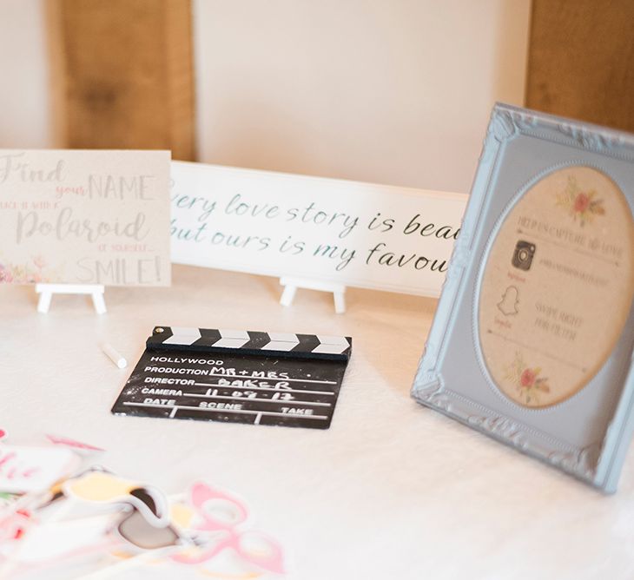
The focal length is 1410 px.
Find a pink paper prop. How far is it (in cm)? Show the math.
Pixel: (224, 528)
Opposite edges: (189, 500), (283, 571)
Size in pixels = sqrt((283 - 189)^2 + (571 - 500)^2) = 118 px
Real size ≈ 10.0 cm
Distance from the camera = focal length * real size / size in pixels = 1410 * 10.0 / 118 = 119.5 cm
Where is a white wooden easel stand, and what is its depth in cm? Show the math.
Pixel: (70, 290)
Opposite edges: (36, 292), (102, 295)
Size in pixels = sqrt((102 - 36)^2 + (295 - 292)^2) = 66 px
Real size ≈ 7.3 cm
Distance from the camera = focal length * real size / size in pixels = 1410 * 7.3 / 66 = 156.0 cm
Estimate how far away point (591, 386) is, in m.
1.247
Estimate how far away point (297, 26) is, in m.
1.723
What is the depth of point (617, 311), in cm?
123.6
